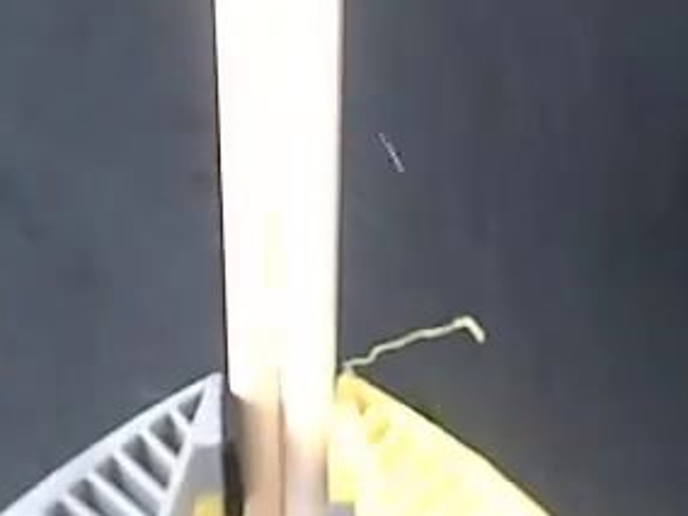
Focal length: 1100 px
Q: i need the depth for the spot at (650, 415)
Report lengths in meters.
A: approximately 0.216 meters
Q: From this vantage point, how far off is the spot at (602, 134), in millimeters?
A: approximately 224 millimeters
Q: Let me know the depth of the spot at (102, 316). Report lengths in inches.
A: approximately 10.1 inches
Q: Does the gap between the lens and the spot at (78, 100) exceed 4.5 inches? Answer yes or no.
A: yes
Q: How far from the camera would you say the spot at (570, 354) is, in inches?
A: approximately 8.7 inches
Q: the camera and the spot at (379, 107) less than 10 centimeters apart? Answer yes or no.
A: no
